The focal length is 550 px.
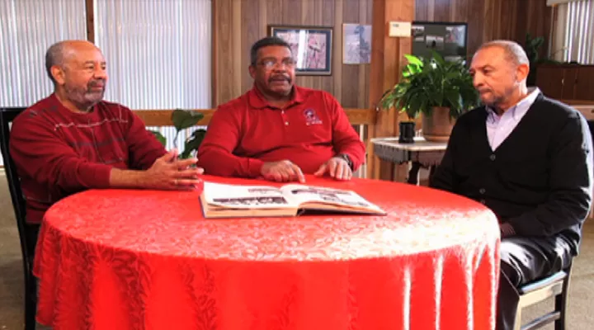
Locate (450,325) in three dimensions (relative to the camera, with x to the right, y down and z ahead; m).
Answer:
(0.35, 0.37, 1.25)

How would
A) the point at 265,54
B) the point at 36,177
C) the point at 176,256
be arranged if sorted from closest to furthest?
1. the point at 176,256
2. the point at 36,177
3. the point at 265,54

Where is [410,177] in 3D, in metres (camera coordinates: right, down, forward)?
(0.72, 0.08, 3.49)

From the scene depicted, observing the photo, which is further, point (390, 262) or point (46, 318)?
point (46, 318)

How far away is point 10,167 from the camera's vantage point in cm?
193

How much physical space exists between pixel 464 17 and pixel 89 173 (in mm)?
7357

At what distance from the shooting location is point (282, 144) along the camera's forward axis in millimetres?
2410

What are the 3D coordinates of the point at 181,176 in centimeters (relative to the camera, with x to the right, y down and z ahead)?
(-37, 4, 174)

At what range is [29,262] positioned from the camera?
1.97 metres

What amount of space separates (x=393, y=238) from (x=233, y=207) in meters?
0.41

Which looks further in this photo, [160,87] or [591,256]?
[160,87]

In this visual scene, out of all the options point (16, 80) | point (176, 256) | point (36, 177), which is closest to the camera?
point (176, 256)

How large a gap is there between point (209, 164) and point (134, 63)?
208 inches

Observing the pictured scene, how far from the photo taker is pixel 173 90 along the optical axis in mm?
7332

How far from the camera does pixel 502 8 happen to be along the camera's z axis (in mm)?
8125

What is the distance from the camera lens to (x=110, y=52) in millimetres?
6957

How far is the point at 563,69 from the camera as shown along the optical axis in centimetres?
668

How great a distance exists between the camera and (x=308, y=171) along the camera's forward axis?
2.39 metres

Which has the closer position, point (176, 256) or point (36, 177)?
point (176, 256)

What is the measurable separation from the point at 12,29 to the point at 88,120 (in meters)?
5.27

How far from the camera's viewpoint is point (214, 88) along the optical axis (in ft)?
24.1

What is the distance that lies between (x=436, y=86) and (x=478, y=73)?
1.30 meters

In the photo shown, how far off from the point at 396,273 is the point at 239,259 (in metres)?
0.32
